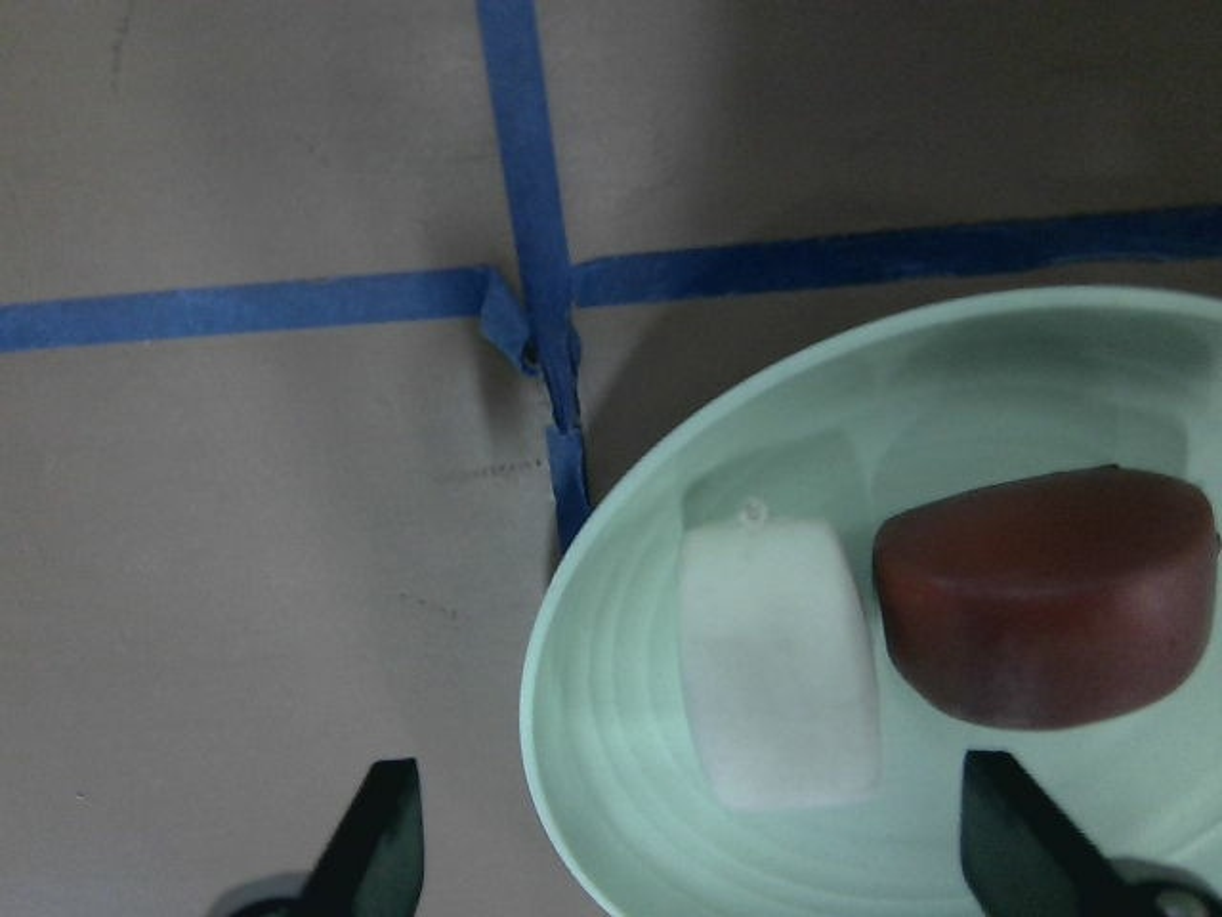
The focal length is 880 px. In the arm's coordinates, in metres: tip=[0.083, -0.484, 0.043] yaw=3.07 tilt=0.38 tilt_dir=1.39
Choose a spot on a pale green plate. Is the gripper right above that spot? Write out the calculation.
Pale green plate: pixel (930, 402)
Where the gripper would land: (682, 723)
Offset right in the picture ≈ 0.049 m
Offset up in the picture ≈ 0.055 m
Picture right, in the arm's axes = (cos(yaw), sin(yaw)) = (cos(3.07), sin(3.07)) = (-0.997, 0.072)
Picture up, in the arm's axes = (-sin(yaw), cos(yaw)) = (-0.072, -0.997)
Move = offset right × picture right + offset up × picture up = 0.049 × (-0.997, 0.072) + 0.055 × (-0.072, -0.997) = (-0.053, -0.051) m
New position = tip + move = (0.083, -0.484) + (-0.053, -0.051) = (0.030, -0.535) m
Length of the move = √((-0.053)² + (-0.051)²) = 0.074 m
Lined up (within 0.02 m)? 0.074 ≥ 0.02, so no
